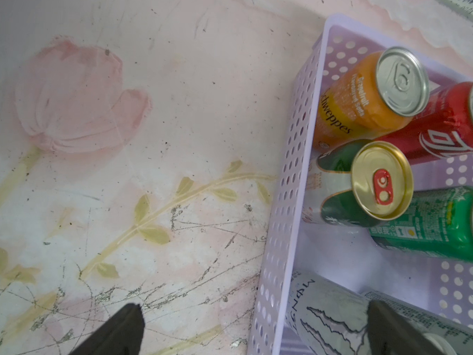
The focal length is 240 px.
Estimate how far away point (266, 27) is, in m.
0.29
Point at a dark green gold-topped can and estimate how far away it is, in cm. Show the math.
Pixel: (382, 179)
Edges: (355, 225), (362, 140)
Size in pixels = sqrt((362 - 355)**2 + (225 - 140)**2) = 85 px
True size ~ 6.0 cm
Depth = focal length * true size / size in pixels = 240 * 6.0 / 85 = 16.9 cm
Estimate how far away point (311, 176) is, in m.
0.21
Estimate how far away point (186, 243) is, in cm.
23.9
